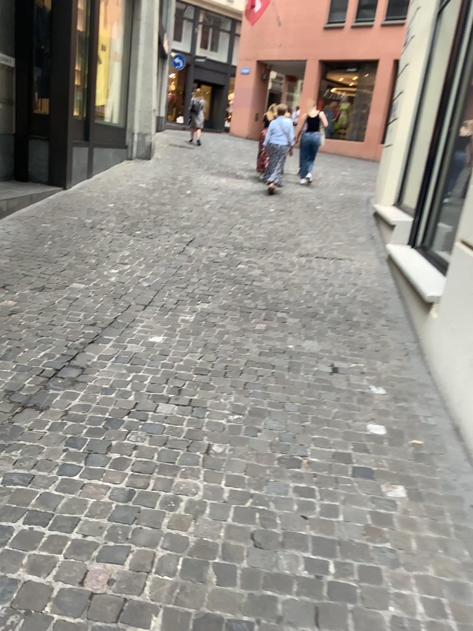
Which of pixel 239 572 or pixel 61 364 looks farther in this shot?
pixel 61 364

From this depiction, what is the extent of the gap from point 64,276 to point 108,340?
128 centimetres

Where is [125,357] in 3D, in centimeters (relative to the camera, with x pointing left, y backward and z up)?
(68, -325, -30)

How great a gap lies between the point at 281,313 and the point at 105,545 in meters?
2.73

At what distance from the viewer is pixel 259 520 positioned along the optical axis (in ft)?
6.48

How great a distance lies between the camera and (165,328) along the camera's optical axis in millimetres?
3773

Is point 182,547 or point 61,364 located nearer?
point 182,547

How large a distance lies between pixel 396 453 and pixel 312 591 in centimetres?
100

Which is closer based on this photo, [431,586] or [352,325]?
[431,586]

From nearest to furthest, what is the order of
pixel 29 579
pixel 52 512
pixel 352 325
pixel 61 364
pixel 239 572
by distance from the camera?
1. pixel 29 579
2. pixel 239 572
3. pixel 52 512
4. pixel 61 364
5. pixel 352 325

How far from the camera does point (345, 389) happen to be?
313 centimetres

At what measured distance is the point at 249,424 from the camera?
2.65 meters

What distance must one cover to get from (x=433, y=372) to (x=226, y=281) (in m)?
2.14

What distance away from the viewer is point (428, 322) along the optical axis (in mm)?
3697

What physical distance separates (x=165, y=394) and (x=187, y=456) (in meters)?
0.58

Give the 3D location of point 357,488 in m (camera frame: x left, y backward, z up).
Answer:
(-0.52, -2.22, -0.76)

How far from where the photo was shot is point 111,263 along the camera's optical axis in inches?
193

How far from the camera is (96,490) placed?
2033mm

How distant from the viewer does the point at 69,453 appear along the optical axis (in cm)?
225

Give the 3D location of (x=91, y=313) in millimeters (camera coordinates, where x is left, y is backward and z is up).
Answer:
(1073, -3877, -33)

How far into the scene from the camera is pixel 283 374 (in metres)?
3.24

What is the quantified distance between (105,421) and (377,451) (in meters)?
1.32

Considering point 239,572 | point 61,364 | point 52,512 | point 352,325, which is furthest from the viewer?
point 352,325
